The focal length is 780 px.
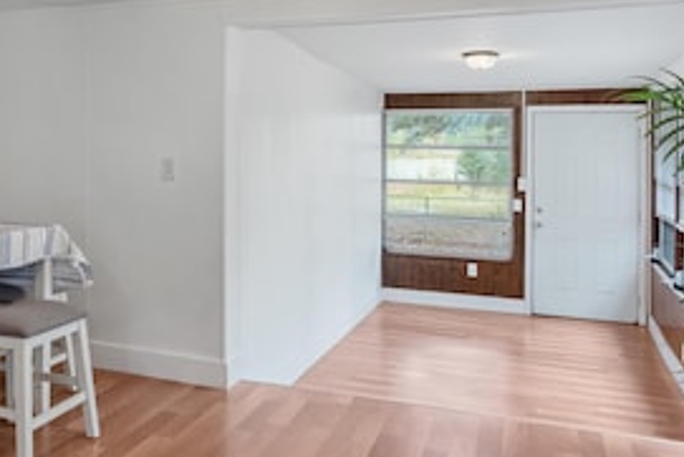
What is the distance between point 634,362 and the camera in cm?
728

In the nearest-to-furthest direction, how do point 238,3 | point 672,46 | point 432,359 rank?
point 238,3, point 672,46, point 432,359

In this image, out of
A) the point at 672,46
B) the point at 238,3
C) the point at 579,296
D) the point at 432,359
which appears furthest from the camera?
the point at 579,296

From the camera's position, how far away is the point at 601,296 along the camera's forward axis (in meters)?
8.87

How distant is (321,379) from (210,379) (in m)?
1.95

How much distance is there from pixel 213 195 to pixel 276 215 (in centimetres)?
101

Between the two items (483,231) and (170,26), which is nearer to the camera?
(170,26)

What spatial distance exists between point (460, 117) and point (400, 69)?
2113 mm

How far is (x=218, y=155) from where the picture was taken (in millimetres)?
4202

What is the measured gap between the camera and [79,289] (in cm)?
441

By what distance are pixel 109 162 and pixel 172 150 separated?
419 millimetres

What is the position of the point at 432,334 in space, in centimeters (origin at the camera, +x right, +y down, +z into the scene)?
(77, 95, 781)

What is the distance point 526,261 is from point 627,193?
1202mm

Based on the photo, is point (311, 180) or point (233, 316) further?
point (311, 180)

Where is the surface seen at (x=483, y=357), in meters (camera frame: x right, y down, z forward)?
(1.11, 1.04, 7.14)

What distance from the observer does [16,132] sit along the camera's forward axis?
4.49m

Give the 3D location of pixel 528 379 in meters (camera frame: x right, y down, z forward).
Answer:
(1.34, 1.11, 6.56)

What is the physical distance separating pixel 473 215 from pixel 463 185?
35 centimetres

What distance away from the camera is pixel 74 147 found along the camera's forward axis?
14.5 feet

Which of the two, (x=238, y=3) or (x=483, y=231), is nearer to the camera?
(x=238, y=3)

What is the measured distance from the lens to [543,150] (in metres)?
8.87

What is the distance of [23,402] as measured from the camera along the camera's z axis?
2.98m

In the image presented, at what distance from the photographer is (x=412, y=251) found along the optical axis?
30.3ft
